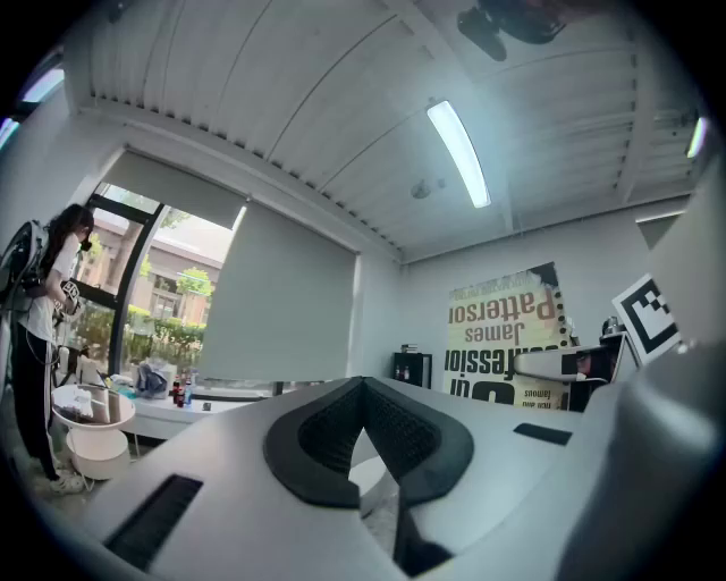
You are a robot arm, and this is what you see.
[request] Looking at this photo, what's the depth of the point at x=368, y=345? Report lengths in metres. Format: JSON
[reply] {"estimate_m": 2.39}
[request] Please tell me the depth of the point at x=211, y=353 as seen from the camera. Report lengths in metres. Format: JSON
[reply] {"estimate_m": 1.22}
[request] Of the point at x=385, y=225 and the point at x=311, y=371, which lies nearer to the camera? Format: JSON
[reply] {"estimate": "point at x=311, y=371"}
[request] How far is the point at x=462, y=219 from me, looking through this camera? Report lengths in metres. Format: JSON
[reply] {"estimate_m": 2.20}
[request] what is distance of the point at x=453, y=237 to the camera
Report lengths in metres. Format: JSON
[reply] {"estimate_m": 2.62}
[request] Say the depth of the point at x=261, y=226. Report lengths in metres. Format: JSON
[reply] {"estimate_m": 1.74}
